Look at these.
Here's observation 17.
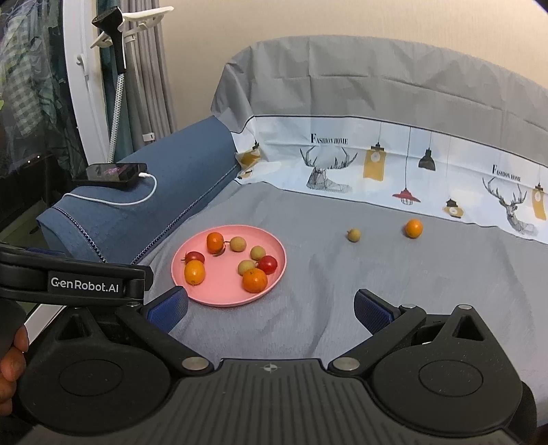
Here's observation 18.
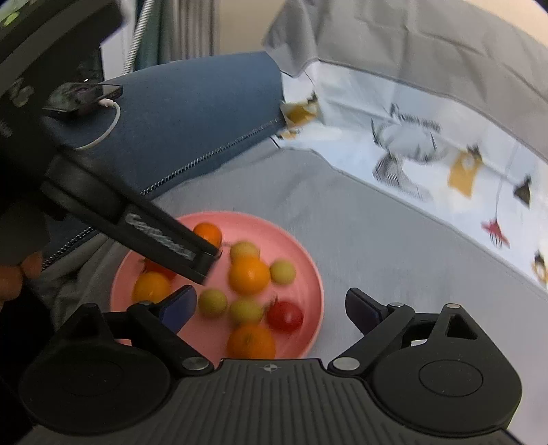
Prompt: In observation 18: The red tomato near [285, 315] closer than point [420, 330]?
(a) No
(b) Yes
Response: a

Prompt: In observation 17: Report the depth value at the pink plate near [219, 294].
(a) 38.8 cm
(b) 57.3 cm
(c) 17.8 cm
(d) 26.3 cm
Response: a

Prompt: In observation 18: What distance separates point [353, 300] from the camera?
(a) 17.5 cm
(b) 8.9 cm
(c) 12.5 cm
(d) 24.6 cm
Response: c

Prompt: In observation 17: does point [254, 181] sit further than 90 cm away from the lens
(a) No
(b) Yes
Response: a

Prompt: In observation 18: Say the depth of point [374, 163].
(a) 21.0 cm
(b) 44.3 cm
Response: b

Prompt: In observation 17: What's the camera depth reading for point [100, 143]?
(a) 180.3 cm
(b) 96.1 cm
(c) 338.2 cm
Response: b

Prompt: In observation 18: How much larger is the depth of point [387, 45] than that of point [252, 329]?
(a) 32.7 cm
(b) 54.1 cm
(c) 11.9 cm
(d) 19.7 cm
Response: d

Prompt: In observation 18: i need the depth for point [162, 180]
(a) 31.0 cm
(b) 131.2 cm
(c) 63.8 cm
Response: a

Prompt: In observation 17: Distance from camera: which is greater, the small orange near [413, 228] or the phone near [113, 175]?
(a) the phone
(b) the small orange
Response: b

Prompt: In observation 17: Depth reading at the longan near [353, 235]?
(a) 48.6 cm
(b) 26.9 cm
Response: a

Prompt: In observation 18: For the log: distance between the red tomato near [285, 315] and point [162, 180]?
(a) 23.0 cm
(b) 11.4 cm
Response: a

